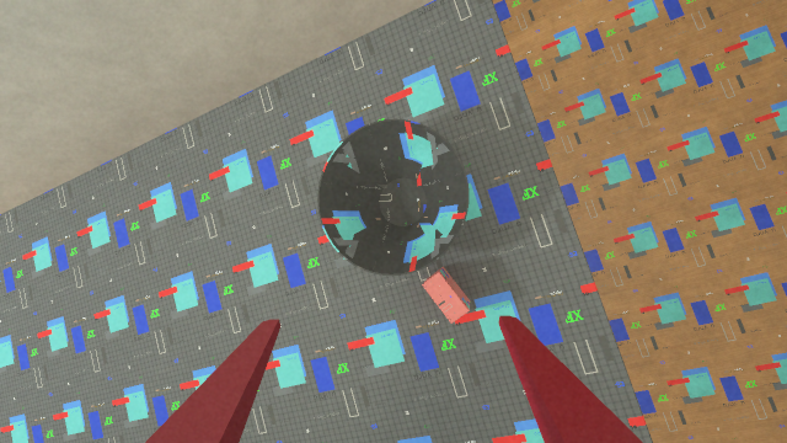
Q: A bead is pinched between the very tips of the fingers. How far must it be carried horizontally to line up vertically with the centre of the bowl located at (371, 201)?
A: About 114 mm
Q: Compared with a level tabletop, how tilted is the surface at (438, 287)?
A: About 0°
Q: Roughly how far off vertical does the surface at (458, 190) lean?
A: About 36°
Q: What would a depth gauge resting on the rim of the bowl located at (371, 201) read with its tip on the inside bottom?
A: About 87 mm
